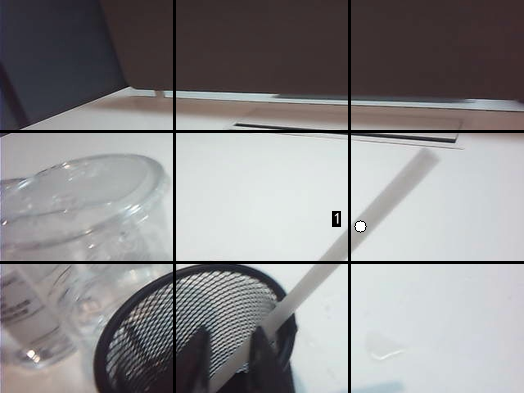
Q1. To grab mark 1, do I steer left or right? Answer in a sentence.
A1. I'd say right.

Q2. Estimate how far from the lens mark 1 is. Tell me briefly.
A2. Estimated at 37.6 centimeters.

